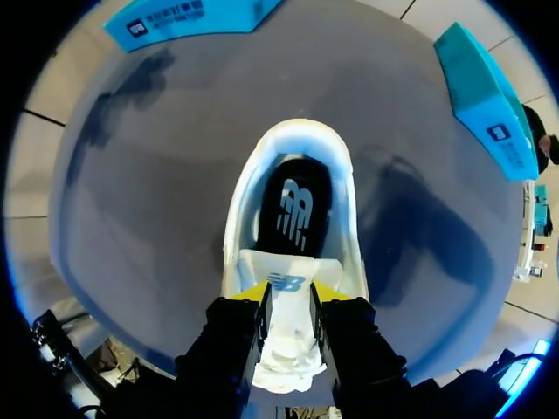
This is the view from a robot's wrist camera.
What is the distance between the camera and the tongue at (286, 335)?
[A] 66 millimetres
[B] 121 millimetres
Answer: B
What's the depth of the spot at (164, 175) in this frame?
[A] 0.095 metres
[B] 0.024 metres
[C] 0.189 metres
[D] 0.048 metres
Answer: C
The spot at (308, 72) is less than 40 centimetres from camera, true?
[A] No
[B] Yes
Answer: B
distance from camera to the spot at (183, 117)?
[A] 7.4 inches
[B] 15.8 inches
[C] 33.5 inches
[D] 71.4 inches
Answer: A
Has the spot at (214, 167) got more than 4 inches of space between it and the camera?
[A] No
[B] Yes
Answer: B
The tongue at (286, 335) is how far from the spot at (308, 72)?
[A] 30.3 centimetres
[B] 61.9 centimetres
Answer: A
